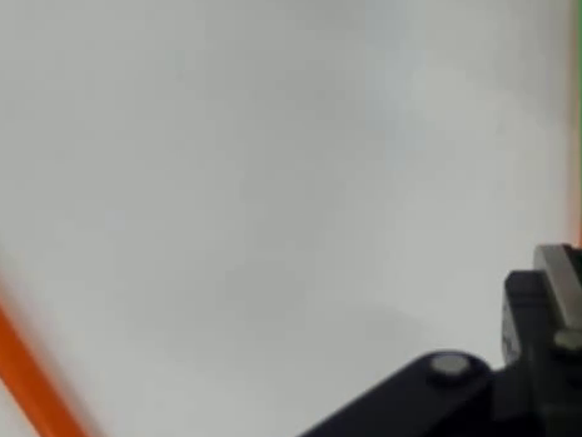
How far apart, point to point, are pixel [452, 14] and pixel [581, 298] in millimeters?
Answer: 79
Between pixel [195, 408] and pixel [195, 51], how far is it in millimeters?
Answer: 85
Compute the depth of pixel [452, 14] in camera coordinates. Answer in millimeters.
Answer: 188
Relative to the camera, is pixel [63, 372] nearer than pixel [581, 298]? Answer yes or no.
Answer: No
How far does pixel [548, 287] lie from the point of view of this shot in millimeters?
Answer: 145
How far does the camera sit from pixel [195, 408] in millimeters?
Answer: 213
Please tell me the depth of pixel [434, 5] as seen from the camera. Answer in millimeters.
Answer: 187
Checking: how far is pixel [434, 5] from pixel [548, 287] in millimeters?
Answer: 74
